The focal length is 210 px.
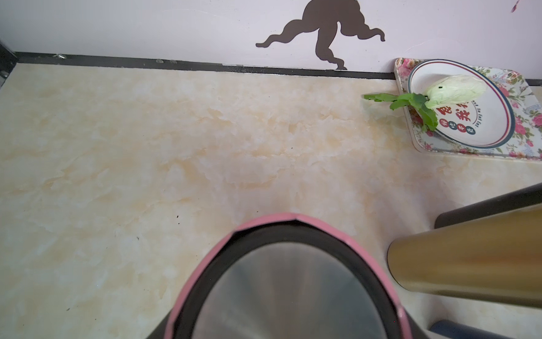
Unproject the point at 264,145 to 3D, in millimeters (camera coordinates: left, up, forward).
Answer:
(9, 36, 337)

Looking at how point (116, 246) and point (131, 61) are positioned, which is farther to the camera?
point (131, 61)

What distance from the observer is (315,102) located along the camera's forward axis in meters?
0.38

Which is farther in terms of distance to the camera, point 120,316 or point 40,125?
point 40,125

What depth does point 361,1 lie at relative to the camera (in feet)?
1.11

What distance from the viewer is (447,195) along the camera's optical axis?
320 millimetres

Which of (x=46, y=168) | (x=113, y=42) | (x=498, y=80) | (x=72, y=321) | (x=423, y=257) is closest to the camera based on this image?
(x=423, y=257)

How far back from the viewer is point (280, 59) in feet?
1.37

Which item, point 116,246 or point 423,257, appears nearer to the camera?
point 423,257

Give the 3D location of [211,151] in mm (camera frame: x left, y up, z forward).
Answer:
(92, 27, 328)

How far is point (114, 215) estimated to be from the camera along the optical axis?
0.936 feet

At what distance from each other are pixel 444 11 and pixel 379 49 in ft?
0.37

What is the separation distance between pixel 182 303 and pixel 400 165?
369mm

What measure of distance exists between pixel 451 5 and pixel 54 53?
722 mm

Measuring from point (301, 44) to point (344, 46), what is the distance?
0.09 m

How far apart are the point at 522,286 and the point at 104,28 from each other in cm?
59.4

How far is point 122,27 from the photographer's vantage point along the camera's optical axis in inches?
14.27

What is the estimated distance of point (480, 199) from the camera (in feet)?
1.05

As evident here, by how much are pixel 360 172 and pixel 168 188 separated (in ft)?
0.96

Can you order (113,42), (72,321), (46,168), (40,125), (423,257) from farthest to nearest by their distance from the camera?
1. (113,42)
2. (40,125)
3. (46,168)
4. (72,321)
5. (423,257)

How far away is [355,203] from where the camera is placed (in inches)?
12.08

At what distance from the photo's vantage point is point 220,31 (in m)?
0.37

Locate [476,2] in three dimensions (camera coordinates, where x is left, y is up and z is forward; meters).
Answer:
(-0.365, 0.277, 0.341)
